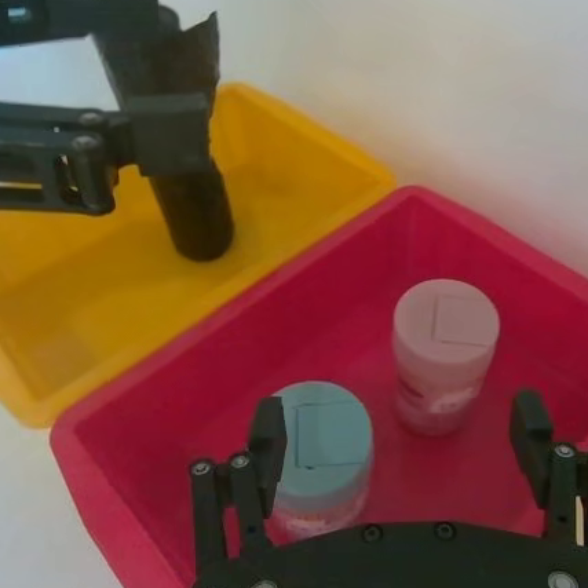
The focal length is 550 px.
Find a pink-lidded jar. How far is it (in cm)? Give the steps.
Pixel: (446, 321)
Endpoints: (395, 357), (492, 357)
Span in the image = 492 - 395 = 97 px
Physical span: about 4.5 cm
Distance from the camera = focal length * physical span / span in the image = 550 * 4.5 / 97 = 25.5 cm
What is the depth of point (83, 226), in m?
0.38
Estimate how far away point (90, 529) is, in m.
0.21
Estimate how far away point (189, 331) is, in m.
0.27
